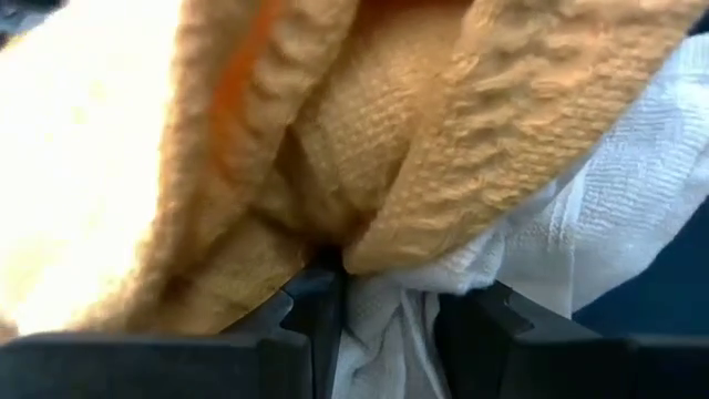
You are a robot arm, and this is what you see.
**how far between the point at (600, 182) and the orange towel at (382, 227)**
~6.6 centimeters

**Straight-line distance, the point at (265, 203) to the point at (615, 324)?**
~14.8 centimeters

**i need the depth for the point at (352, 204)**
~7.5 centimeters

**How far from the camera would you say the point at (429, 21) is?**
~6.3 centimeters

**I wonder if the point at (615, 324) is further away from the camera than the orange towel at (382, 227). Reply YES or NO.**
YES

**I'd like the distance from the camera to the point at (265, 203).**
~7.5 centimeters

